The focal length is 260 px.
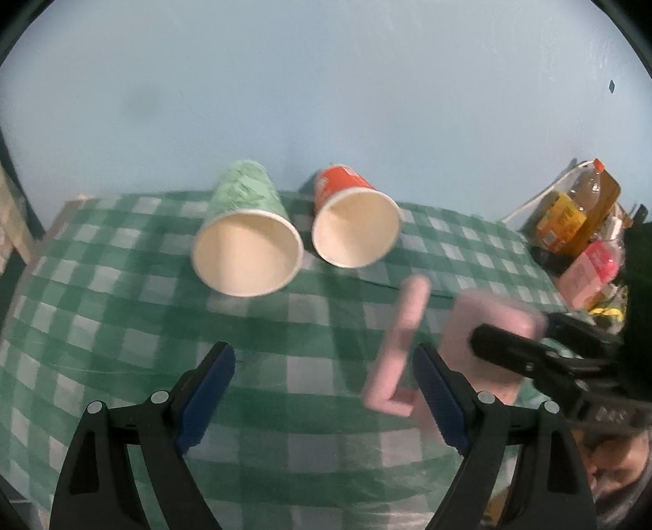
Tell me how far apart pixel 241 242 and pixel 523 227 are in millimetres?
583

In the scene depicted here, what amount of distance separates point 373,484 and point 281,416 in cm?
8.8

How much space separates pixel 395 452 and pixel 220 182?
11.23 inches

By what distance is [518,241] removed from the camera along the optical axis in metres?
0.418

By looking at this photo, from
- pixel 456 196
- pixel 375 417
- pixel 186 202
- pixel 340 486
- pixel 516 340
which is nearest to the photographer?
pixel 516 340

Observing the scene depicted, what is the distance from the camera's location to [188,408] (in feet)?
0.206

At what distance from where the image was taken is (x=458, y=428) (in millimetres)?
61

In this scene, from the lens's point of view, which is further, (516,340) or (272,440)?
(272,440)

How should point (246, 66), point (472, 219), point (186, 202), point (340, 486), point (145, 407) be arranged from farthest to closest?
point (472, 219), point (186, 202), point (246, 66), point (340, 486), point (145, 407)

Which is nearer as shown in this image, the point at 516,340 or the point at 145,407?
the point at 145,407

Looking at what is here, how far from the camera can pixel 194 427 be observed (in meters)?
0.062

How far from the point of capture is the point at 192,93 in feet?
0.680

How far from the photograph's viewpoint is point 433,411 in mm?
80

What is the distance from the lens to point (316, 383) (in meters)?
0.181

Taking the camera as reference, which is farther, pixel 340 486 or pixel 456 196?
pixel 456 196

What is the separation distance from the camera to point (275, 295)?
22.4 centimetres

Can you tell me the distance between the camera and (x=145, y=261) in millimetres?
210

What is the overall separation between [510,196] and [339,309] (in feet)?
1.372

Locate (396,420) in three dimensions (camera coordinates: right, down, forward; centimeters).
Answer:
(5.7, 12.3, 17.2)

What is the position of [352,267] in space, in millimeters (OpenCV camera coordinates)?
(28, 2, 267)

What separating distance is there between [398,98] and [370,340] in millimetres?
272

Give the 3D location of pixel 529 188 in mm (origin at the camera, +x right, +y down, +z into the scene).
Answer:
(405, -157, 376)

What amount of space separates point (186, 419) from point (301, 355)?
13.8cm
